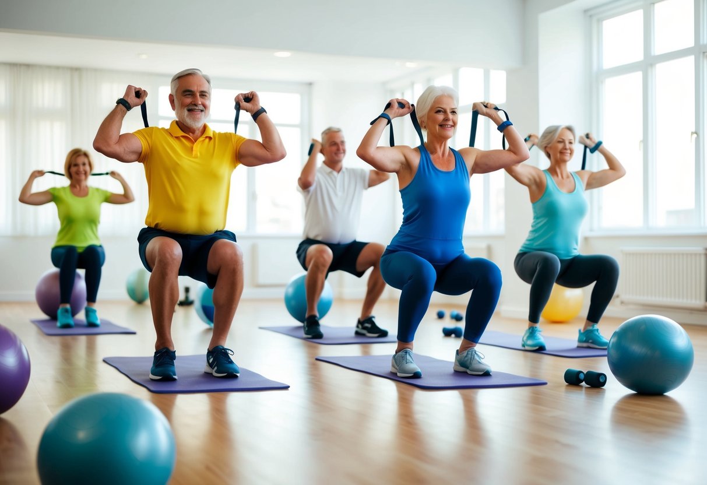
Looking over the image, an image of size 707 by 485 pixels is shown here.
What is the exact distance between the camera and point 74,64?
27.2ft

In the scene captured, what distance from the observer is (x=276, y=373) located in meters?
3.27

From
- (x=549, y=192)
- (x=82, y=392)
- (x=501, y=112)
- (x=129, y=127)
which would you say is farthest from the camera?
(x=129, y=127)

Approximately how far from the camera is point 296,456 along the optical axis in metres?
1.90

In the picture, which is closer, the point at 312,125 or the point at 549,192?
the point at 549,192

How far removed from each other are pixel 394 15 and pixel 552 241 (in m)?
2.73

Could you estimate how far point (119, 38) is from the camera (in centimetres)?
541

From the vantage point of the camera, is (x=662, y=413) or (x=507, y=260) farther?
(x=507, y=260)

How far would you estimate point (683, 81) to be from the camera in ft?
19.2

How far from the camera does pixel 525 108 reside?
6414 millimetres

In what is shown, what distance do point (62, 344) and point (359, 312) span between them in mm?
3122

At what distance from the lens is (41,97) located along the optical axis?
8320 millimetres

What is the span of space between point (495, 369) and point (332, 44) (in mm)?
3359

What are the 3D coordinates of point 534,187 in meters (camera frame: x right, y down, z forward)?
(0.98, -0.30, 4.25)

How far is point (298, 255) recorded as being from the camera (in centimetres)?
490

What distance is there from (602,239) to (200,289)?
3.23 m

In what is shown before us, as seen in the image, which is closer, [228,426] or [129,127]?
[228,426]

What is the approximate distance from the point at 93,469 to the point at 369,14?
5.14 metres

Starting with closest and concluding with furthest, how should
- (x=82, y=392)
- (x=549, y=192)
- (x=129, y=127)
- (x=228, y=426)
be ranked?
(x=228, y=426), (x=82, y=392), (x=549, y=192), (x=129, y=127)

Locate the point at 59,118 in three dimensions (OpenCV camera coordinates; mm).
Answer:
(-3154, -1336, 8391)

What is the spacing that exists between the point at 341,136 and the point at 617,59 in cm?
286

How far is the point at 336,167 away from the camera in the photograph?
493cm

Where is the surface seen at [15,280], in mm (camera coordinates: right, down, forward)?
(-3592, 399, 8305)
